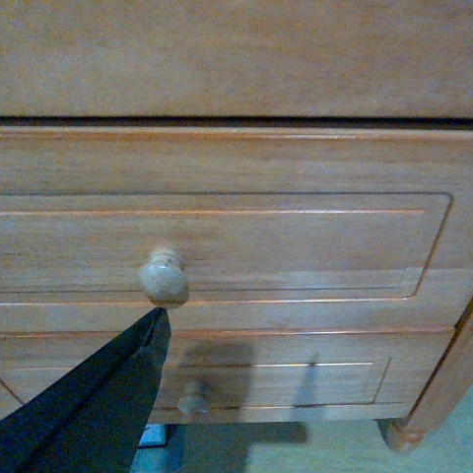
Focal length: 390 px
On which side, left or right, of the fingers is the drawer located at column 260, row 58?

Left

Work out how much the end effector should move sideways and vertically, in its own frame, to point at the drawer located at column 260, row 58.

Left by 0.019 meters / up by 0.056 meters

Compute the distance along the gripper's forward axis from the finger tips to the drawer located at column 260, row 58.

Around 0.080 meters

